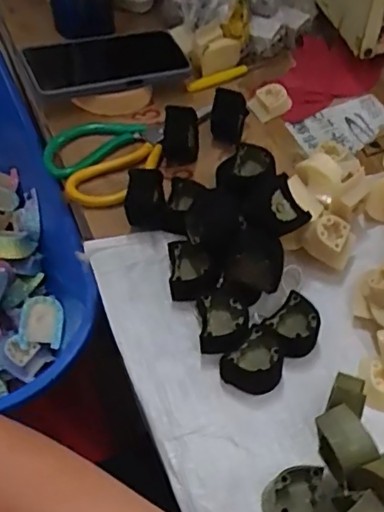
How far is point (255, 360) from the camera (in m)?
0.434
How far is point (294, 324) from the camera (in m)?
0.455
